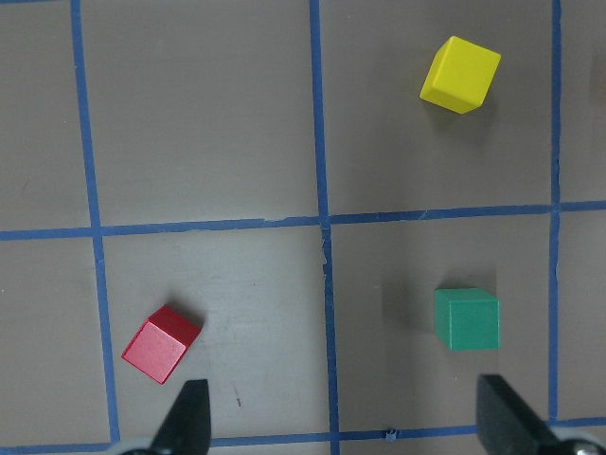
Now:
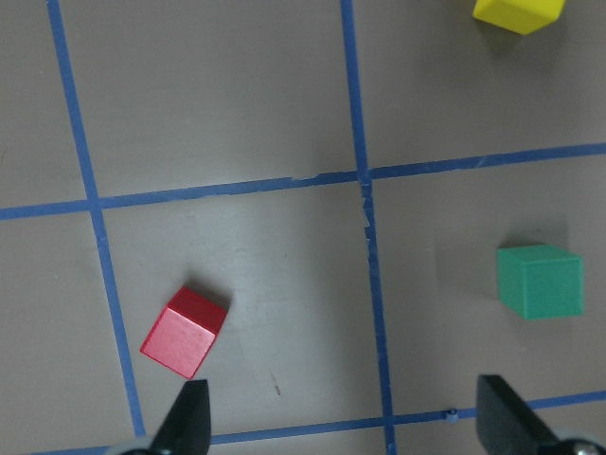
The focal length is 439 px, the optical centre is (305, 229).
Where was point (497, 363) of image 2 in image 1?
[430, 388]
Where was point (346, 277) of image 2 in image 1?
[305, 306]
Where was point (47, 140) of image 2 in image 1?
[63, 176]
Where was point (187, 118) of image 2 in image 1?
[179, 165]
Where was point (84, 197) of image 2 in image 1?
[89, 225]
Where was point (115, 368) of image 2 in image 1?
[100, 374]
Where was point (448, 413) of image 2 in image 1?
[387, 433]
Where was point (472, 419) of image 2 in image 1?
[410, 439]
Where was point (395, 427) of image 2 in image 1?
[340, 442]
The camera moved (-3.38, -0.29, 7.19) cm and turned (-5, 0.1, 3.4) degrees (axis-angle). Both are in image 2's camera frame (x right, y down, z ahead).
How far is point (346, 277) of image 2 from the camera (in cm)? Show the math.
Same point in image 1: (305, 306)
Lens distortion: small
With the camera's turn undone = (305, 306) rotated by (5, -0.1, -3.4) degrees = (308, 267)
Parallax in x = 308 - 346 = -38 px
Pixels from centre = 308 - 305 = 3 px
Depth = (focal length * move right - pixels from centre * move ahead) / parallax = (439 * (-3.38) - 3 * 7.19) / (-38) = (-1483.82 - 21.57) / (-38) = -1505.39 / (-38) = 39.6 cm
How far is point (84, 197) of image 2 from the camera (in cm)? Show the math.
Same point in image 1: (89, 225)
Lens distortion: small
With the camera's turn undone = (89, 225) rotated by (5, -0.1, -3.4) degrees = (86, 199)
Parallax in x = 86 - 84 = 2 px, too small to triangulate
Depth by eye ≈ 38.4 cm
